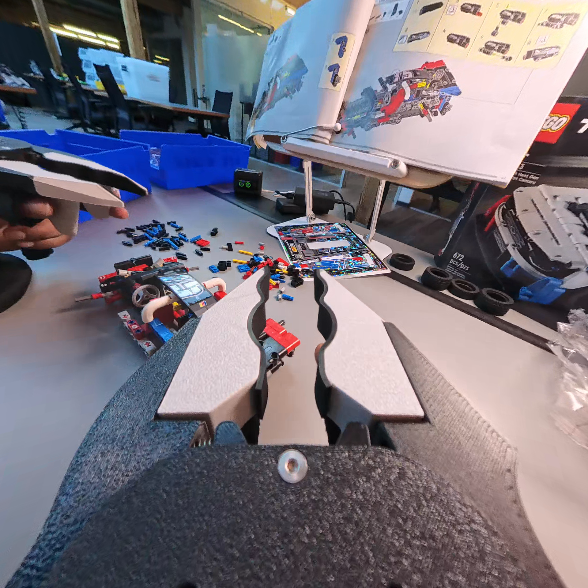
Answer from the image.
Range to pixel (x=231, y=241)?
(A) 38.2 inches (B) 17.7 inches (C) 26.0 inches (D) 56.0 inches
B
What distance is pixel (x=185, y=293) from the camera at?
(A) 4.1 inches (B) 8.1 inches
B
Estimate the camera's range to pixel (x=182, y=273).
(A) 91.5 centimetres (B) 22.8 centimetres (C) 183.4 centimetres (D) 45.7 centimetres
B
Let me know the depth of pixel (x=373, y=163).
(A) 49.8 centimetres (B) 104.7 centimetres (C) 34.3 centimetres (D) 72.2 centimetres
C
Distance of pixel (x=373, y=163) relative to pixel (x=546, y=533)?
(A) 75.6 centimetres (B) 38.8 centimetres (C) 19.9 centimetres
B
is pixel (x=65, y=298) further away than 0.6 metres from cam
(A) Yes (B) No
B
